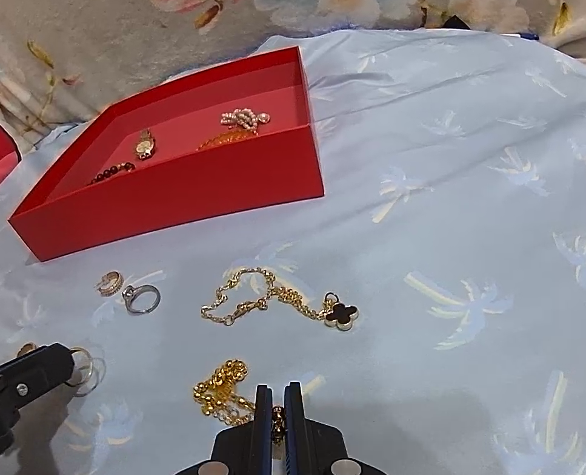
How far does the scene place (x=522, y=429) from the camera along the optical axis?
102mm

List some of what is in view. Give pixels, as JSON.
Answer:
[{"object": "ring", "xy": [89, 374]}, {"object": "bunched gold chain", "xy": [223, 387]}]

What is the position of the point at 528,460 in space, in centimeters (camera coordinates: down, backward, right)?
(7.1, -9.2, 8.2)

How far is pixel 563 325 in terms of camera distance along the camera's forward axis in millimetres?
129

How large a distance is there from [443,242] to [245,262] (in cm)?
10.6

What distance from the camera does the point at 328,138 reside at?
0.294m

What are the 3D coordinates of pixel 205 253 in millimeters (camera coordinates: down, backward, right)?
(9, -218, -52)

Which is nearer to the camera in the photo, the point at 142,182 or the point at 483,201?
the point at 483,201

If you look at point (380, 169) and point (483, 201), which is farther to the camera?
point (380, 169)

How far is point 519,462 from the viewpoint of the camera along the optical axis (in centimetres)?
9.3

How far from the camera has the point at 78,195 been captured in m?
0.227

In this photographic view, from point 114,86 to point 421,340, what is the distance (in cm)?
61.6

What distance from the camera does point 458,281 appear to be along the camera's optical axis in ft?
0.530

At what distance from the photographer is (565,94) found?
0.316 m

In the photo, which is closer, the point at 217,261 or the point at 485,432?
the point at 485,432

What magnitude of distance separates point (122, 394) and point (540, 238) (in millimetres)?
226

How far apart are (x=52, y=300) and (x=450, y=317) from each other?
246 mm

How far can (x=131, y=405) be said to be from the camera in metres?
0.144
